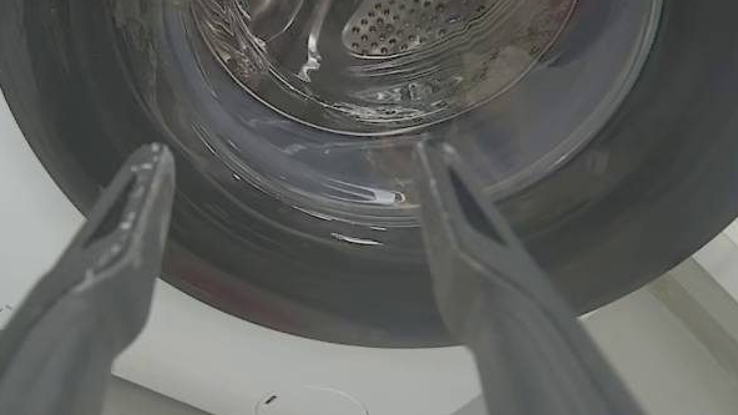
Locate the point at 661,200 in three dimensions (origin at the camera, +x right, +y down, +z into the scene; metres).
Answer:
(0.192, -0.006, 0.426)

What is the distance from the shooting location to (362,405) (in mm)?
657

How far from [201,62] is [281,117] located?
7.8cm

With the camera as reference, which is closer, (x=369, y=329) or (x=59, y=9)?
(x=59, y=9)

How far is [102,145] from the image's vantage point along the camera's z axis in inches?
15.91

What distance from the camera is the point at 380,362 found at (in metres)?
0.610

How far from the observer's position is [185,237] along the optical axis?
449mm

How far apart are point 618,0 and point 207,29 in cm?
26.9

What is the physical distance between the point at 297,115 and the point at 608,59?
22.4 cm

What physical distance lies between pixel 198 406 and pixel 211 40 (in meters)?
0.416

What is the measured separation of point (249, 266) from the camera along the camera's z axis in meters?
0.468

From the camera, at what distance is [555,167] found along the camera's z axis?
0.435 meters

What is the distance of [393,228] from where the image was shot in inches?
18.28

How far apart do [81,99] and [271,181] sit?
0.146 meters

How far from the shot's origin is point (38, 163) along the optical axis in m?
0.448

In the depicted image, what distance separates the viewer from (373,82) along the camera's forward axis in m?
0.467

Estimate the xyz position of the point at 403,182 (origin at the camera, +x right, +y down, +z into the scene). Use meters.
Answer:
(0.026, -0.020, 0.475)

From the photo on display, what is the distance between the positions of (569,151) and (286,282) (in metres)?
0.225

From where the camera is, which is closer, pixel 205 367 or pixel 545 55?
pixel 545 55

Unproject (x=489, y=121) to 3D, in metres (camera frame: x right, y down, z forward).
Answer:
(0.090, -0.065, 0.466)
